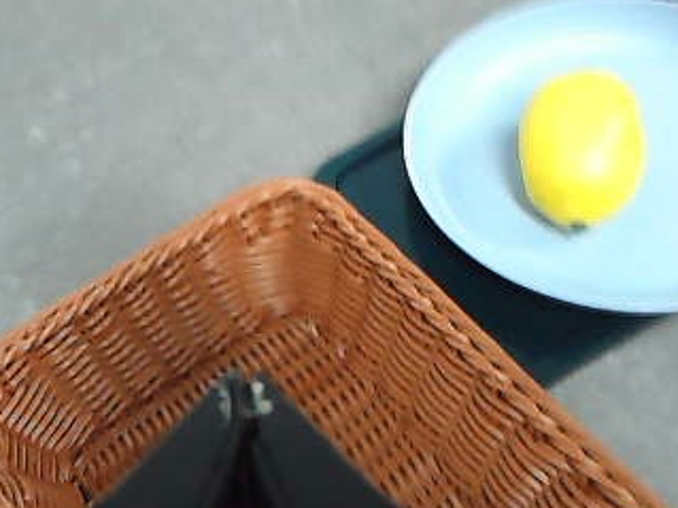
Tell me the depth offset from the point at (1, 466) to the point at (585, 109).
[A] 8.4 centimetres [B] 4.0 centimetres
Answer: [A] 8.4 centimetres
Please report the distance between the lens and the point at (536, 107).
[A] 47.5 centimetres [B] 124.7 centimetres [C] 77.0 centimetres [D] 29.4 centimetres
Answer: [A] 47.5 centimetres
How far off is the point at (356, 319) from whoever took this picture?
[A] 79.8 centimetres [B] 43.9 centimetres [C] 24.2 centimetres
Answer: [B] 43.9 centimetres
